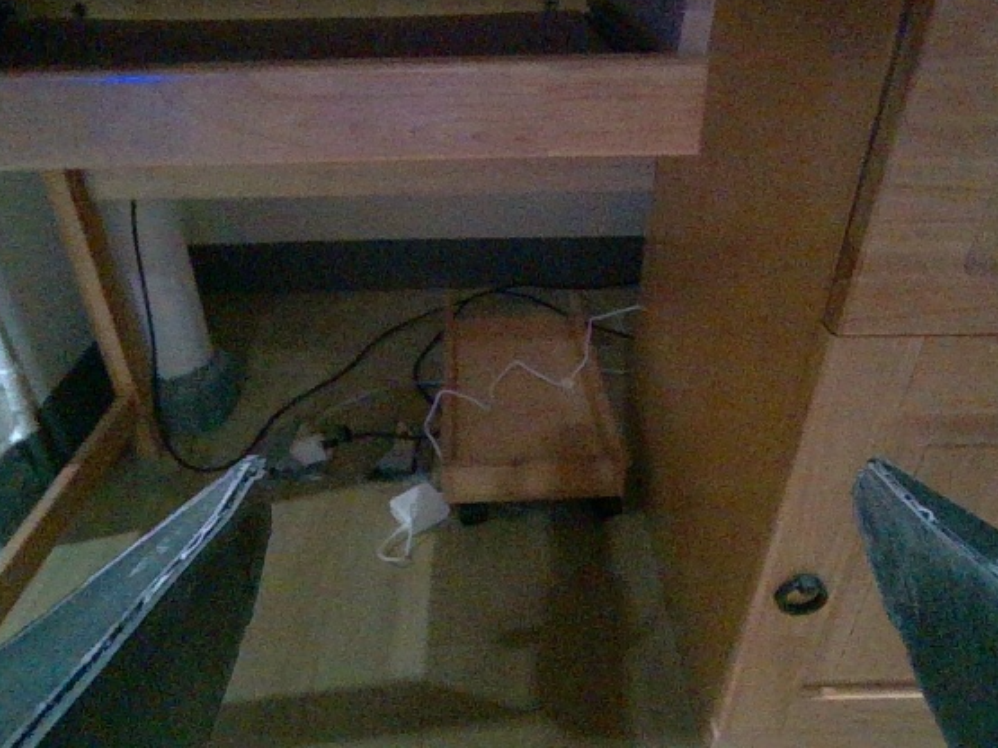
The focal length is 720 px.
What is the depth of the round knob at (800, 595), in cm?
56.2
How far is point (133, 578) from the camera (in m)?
0.07
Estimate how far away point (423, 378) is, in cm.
119.6
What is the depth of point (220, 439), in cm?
108.7
